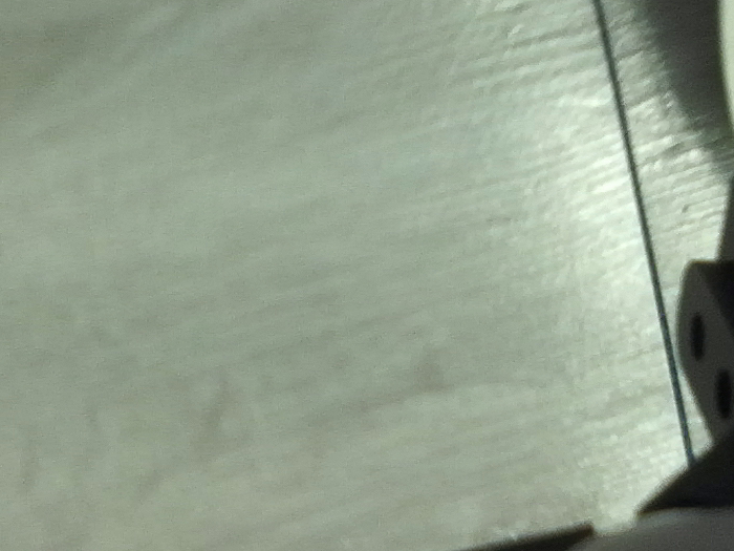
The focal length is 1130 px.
Range to the point at (608, 237), in inches? Answer in a sentence.
Seen from the camera, the point at (608, 237) lies at a depth of 11.3 in.
Need to know the nearer one: the point at (132, 46) or the point at (236, 398). Answer in a sentence.
Of the point at (236, 398) and the point at (132, 46), the one nearer the lens is the point at (132, 46).
What's the straight distance from the point at (657, 299) over to the point at (236, 398), in inches? Answer in a sentence.
Measured point to point, the point at (657, 299) and the point at (236, 398) are 4.5 in apart.
What depth would a depth sensor at the camera report for the point at (30, 290), in inches? Answer in a sentence.
The image puts the point at (30, 290) at a depth of 10.7 in.
distance from camera to the point at (244, 367), in inches? Answer in a sentence.
Relative to the camera, the point at (244, 367) sits at a depth of 11.4 in.
How far away from the viewer does the point at (135, 146) sit, in inches? Answer in a sentence.
The camera is separated from the point at (135, 146) by 10.1 in.
